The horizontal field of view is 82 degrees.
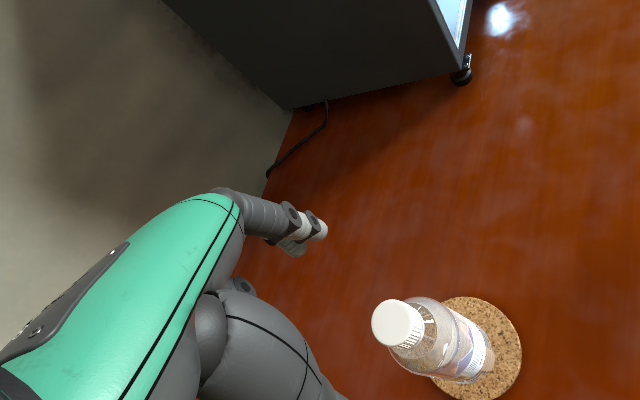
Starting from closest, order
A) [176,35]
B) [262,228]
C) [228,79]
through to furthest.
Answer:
[262,228] → [176,35] → [228,79]

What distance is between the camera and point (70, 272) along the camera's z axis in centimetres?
50.4

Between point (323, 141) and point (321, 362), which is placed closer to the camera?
point (321, 362)

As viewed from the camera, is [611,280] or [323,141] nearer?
[611,280]

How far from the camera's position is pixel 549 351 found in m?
0.34

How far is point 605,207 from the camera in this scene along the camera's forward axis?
35.6 centimetres

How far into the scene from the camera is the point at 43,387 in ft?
0.21

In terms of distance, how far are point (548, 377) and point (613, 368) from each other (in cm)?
5.0

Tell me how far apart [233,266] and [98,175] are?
0.50m

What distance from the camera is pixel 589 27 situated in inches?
17.42

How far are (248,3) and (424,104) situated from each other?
0.28 m

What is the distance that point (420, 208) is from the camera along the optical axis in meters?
0.47

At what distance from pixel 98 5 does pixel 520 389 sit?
69.0 centimetres

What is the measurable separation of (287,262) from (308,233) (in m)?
0.39

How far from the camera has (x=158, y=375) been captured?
0.240 ft

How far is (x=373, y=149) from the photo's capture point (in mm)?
567

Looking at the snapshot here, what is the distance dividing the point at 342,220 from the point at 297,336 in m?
0.44

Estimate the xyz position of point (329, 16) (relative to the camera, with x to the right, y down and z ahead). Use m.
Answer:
(0.012, -0.231, 0.461)

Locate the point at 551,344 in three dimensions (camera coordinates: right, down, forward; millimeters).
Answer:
(213, 133, 336)

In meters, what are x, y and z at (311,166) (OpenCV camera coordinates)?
(-0.015, -0.058, 0.635)

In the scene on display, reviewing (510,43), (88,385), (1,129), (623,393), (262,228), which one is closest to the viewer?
(88,385)

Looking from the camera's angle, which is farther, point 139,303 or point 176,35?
point 176,35

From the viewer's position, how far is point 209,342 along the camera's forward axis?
89mm
